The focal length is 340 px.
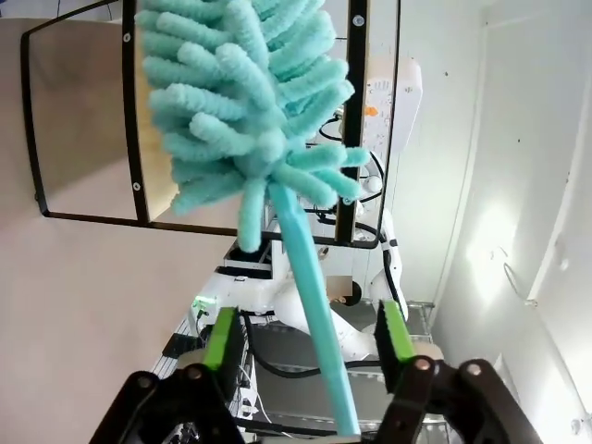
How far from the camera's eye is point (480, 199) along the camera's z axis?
2.900 meters

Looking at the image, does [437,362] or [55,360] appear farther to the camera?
[55,360]

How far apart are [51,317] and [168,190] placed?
8.94 inches

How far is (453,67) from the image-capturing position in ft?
9.243

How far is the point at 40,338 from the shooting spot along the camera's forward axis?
0.956 ft

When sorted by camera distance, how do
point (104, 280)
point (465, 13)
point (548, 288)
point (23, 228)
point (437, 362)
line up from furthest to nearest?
point (465, 13) > point (548, 288) > point (104, 280) > point (23, 228) > point (437, 362)

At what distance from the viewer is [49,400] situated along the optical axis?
0.951ft

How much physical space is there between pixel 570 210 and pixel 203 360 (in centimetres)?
226.3

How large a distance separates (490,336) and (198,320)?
244.4 centimetres

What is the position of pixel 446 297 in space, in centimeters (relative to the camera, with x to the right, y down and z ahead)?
(168.4, 78.8, 343.5)

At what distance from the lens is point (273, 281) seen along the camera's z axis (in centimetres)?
107.6

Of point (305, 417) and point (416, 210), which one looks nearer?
point (305, 417)

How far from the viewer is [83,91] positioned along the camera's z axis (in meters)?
0.333

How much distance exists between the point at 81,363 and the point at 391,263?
0.904 meters

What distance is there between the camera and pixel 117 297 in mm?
450

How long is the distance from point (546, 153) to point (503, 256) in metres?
0.937

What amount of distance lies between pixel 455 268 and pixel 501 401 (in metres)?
3.658

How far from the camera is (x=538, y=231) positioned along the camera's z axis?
1933 millimetres

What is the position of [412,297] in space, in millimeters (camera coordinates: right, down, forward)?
(1386, 841, 3775)

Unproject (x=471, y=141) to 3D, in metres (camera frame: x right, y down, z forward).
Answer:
(1.798, -0.885, 3.028)

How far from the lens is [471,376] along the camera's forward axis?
85 millimetres

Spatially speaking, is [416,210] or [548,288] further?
[416,210]

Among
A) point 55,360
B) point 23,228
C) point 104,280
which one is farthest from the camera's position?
point 104,280
